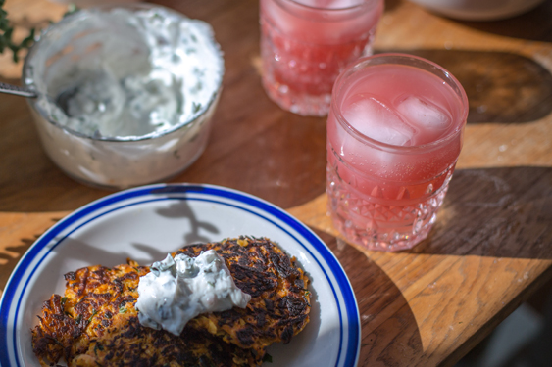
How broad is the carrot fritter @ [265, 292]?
73 mm.

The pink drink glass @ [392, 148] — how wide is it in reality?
77 mm.

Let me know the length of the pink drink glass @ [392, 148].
116 mm.

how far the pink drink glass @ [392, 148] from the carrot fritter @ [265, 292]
108 mm.

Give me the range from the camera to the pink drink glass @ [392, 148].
450 mm.

